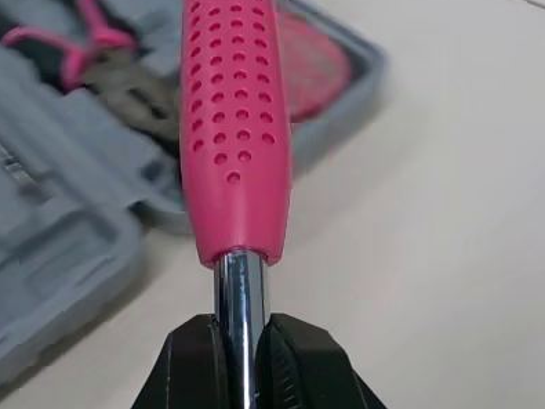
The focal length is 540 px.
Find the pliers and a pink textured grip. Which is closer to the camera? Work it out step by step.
Pliers: at (108, 69), depth ~ 22.4 cm
Pink textured grip: at (233, 119), depth ~ 10.2 cm
Compare the depths: 10.2 < 22.4
Closer: pink textured grip
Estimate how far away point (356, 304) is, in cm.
18.4
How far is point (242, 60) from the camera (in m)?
0.108
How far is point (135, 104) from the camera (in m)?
0.214
